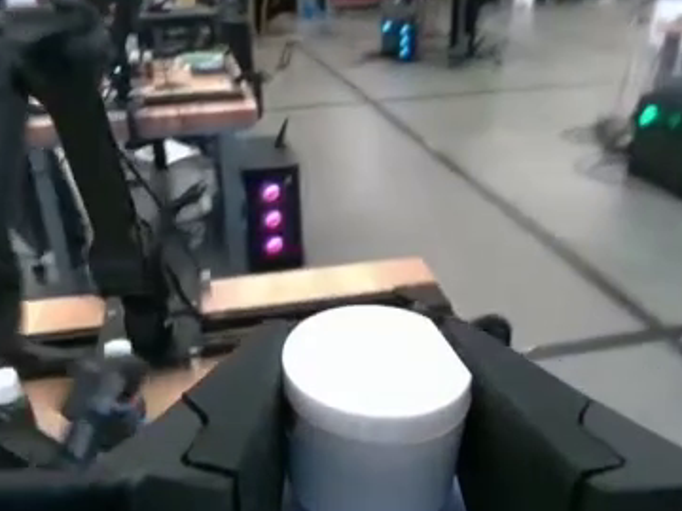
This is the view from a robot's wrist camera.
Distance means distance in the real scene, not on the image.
- how far point (x=550, y=246) from point (x=273, y=267)
- Roughly 1.27 m.
- Which is nearer to the camera, would you say: point (x=179, y=173) or point (x=273, y=267)?
- Closer: point (x=273, y=267)
- Looking at this photo, is point (x=330, y=139) farther from the camera than point (x=654, y=159)? (yes/no)
- yes
